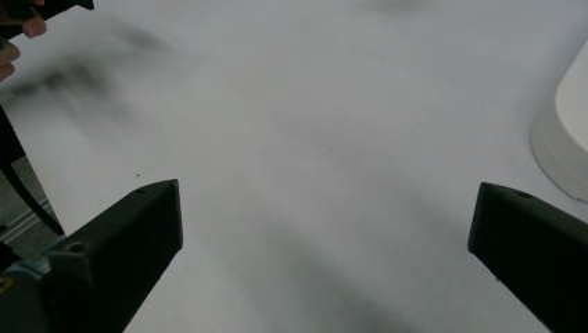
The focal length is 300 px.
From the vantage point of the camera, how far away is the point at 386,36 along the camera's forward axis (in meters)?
0.259

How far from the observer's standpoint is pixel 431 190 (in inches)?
6.78

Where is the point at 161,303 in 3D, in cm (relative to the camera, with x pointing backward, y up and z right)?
(-17.0, -7.8, -7.5)

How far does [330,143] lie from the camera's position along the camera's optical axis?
20.7cm

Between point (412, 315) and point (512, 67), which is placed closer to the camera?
point (412, 315)

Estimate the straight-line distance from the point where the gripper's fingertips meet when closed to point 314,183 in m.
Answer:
0.080

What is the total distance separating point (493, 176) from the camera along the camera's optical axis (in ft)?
0.553

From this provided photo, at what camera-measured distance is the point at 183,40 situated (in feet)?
1.090

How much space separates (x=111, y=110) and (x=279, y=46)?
17.2cm

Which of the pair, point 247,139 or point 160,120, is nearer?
point 247,139

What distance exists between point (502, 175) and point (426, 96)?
74 millimetres

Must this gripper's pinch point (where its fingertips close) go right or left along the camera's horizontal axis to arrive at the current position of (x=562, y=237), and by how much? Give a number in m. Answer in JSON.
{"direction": "right", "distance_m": 0.049}

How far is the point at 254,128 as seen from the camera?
0.231m

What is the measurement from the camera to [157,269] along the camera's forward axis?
0.076 meters

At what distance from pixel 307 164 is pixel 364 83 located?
3.28 inches

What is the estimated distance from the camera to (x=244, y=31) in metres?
0.315

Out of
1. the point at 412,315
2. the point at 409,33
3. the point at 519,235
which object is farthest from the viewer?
the point at 409,33

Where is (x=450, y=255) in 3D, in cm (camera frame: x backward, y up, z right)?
(-15.1, -4.5, 7.9)

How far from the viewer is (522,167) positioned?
0.168 m

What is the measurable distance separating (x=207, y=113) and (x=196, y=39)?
4.85 inches

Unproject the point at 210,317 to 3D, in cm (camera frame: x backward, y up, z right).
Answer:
(-16.0, -8.0, -4.4)

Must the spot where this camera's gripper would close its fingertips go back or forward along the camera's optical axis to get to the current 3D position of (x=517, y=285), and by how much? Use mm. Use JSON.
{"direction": "back", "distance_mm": 35}

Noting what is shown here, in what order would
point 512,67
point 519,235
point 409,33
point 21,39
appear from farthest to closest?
1. point 21,39
2. point 409,33
3. point 512,67
4. point 519,235

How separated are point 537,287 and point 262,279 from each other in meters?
0.125

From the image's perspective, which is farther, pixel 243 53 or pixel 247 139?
pixel 243 53

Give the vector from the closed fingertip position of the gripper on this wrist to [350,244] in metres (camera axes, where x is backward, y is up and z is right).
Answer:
(-0.053, -0.037, 0.022)

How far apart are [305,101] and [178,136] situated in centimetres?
10.7
